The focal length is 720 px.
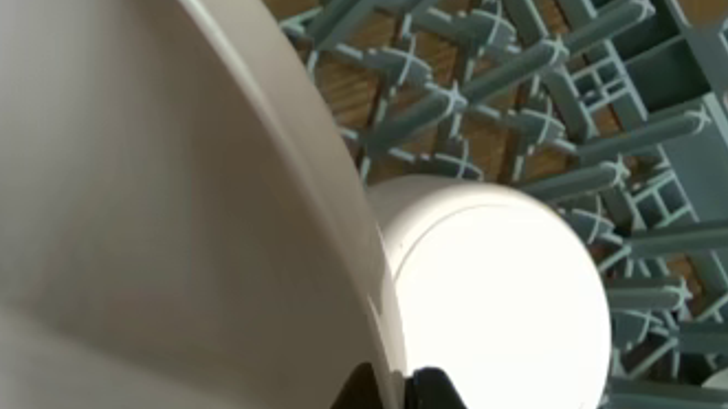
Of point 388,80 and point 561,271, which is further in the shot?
point 388,80

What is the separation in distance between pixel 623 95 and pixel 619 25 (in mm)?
84

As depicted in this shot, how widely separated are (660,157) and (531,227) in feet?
0.575

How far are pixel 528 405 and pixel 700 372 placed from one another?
0.181 metres

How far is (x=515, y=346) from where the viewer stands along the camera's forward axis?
0.233 m

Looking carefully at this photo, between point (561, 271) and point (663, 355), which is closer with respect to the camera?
point (561, 271)

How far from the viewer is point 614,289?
0.333 m

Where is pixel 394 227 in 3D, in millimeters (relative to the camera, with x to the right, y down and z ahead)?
(10, 7, 229)

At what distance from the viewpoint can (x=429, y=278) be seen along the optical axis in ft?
0.737

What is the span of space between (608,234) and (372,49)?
0.154m

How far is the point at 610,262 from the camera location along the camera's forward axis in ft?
1.175

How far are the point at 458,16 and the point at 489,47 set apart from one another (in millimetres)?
22

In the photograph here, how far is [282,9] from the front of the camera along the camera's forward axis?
1.055ft

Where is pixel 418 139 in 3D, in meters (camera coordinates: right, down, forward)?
(0.026, -0.031, 0.333)

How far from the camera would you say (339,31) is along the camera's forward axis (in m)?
0.295

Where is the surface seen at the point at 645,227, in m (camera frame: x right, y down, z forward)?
(0.147, 0.012, 0.367)

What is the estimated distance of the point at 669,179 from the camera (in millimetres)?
378

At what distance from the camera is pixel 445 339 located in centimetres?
22.5

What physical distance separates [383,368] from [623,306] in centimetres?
27.4

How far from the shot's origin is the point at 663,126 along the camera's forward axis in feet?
0.997
